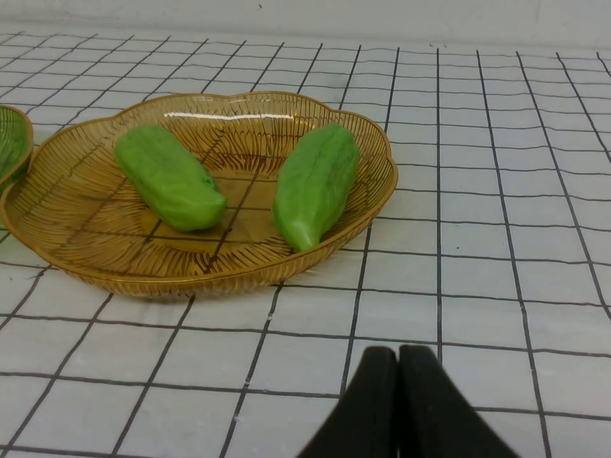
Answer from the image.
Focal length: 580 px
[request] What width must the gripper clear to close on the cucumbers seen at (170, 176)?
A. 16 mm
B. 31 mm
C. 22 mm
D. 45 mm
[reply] D
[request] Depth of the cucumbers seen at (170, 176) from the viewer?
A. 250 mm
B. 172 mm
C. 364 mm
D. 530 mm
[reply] C
